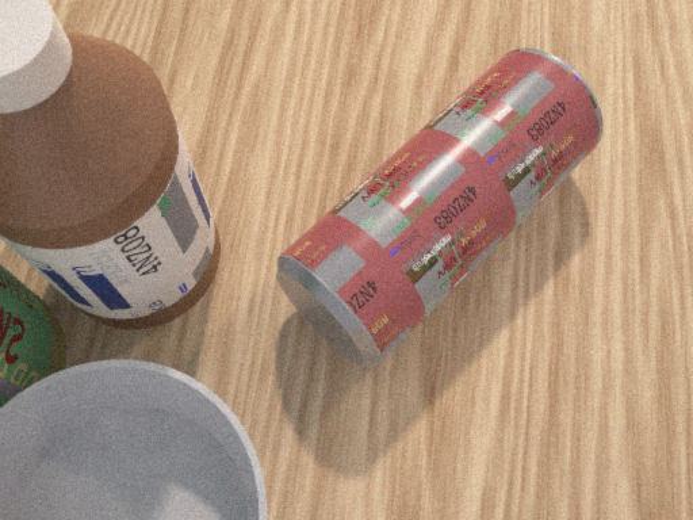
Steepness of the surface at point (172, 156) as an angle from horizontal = 90°
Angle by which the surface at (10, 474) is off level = 77°
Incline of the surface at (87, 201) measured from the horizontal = 54°
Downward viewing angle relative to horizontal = 68°
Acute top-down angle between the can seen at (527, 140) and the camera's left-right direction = 45°
